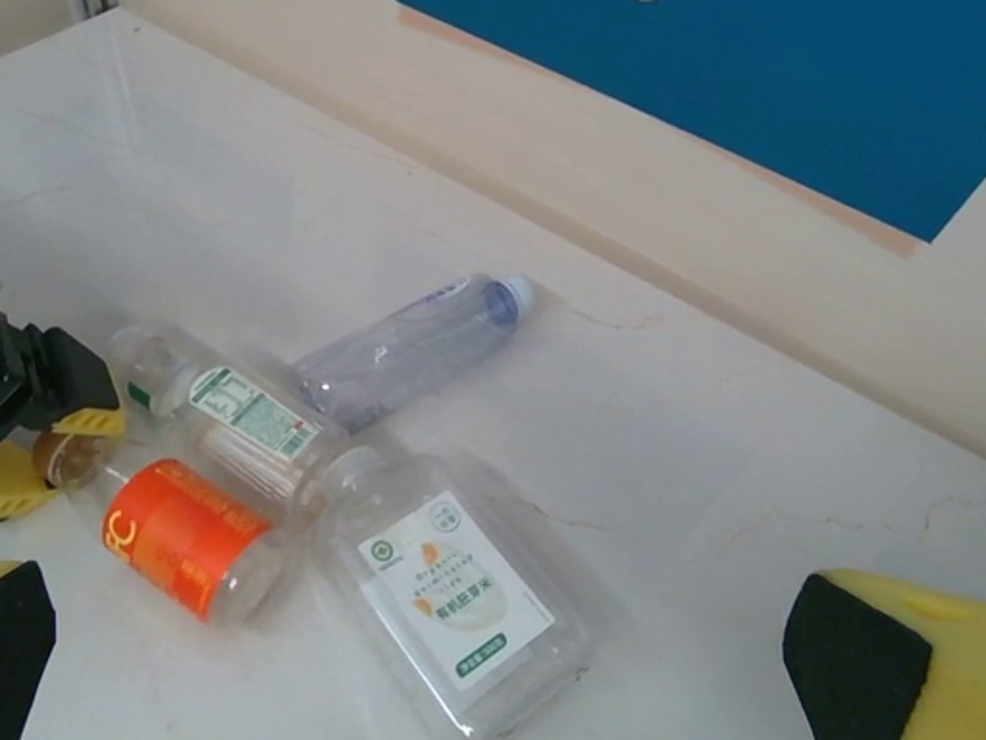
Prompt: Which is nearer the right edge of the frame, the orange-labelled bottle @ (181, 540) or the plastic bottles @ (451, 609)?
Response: the plastic bottles

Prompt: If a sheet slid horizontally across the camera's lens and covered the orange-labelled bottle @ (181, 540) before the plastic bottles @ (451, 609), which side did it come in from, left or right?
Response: left

